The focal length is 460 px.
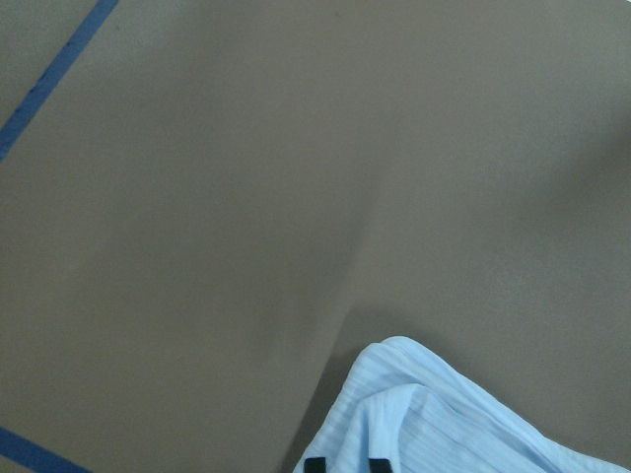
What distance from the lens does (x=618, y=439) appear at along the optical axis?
23.8 centimetres

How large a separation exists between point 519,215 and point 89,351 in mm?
238

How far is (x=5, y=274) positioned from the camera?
0.219 metres

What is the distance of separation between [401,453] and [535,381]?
0.084 meters

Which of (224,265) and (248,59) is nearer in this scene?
(224,265)

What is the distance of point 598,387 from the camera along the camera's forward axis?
0.244 metres

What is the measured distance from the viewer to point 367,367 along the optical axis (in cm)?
21.6

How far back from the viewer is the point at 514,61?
0.291m

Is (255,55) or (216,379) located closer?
(216,379)

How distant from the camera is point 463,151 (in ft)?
0.884

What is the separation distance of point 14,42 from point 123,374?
0.625 ft

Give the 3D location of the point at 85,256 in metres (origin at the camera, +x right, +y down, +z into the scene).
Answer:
(-0.114, 0.009, 0.226)

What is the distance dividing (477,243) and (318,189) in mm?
93

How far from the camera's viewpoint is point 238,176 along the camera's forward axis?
24.7 centimetres

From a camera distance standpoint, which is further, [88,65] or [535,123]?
[535,123]

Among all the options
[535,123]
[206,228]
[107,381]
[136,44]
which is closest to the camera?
[107,381]

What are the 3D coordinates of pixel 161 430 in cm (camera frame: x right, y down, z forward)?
(-7.1, 8.8, 21.1)

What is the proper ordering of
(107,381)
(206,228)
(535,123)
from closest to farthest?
(107,381)
(206,228)
(535,123)

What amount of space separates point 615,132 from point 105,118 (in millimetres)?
305

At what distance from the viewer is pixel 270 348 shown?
22.7 centimetres

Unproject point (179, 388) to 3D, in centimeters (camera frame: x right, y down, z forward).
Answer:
(-6.4, 7.1, 21.7)

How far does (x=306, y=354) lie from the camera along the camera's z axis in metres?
0.228
